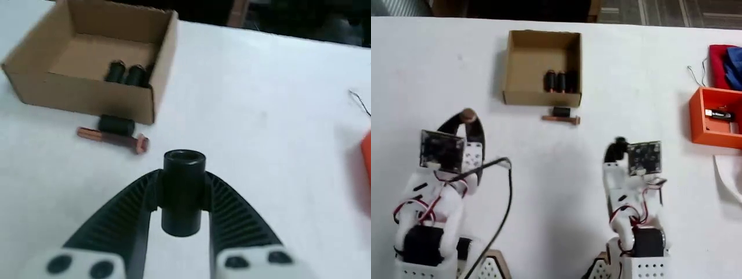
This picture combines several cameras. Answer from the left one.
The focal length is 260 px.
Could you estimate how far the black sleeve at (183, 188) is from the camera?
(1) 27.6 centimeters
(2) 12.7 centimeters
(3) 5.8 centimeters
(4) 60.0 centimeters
(2)

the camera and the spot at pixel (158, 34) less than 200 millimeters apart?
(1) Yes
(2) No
(2)

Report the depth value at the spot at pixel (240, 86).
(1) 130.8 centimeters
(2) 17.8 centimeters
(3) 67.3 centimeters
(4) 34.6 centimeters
(4)

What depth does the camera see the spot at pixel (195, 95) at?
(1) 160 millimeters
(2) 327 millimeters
(2)

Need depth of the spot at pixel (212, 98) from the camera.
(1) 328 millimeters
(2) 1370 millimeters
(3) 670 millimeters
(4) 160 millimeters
(1)

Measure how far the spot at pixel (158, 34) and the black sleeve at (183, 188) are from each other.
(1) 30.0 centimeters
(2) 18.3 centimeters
(1)

